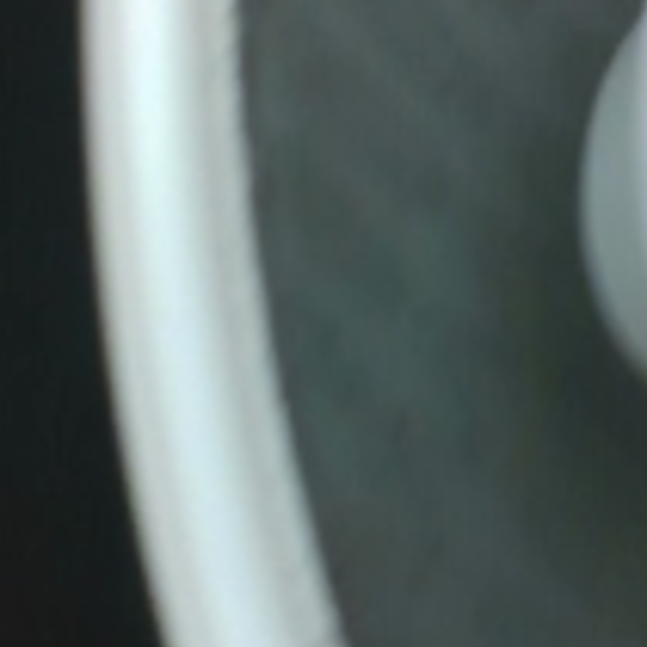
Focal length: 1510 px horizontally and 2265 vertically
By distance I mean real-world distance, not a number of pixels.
### Any idea how far the spot at [366, 483] is from the spot at [594, 224]? Answer in a sentence.
That's roughly 37 millimeters.

### Which is further off, the spot at [477, 231] or the spot at [46, 224]? Answer in a sentence.
The spot at [46, 224] sits farther back.

### Find the real distance, not the image one, between the spot at [422, 631] and the spot at [403, 594]. Answer in a sentence.
My estimate is 4 millimeters.

### Tell me how far into the scene the spot at [212, 292] sits, measured from the camera. Tell me briefly.
About 191 millimeters.

### Looking at this photo, what's the depth of the spot at [422, 631]? Tell me briefly.
Looks like 195 millimeters.

